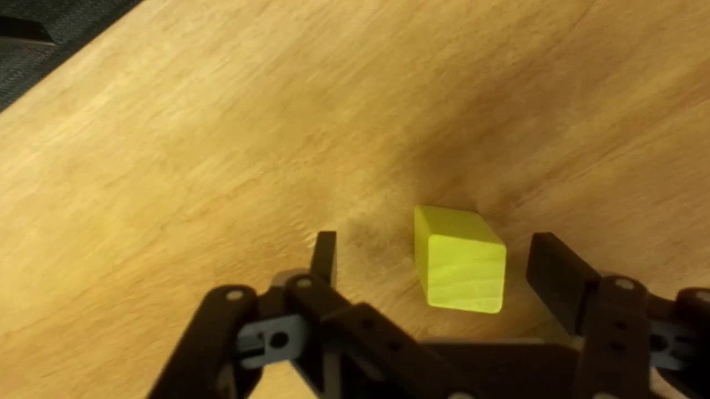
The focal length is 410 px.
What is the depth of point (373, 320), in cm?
9.4
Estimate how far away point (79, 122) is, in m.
0.163
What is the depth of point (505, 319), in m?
0.194
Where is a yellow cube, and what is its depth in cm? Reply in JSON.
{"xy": [459, 248], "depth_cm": 14.4}
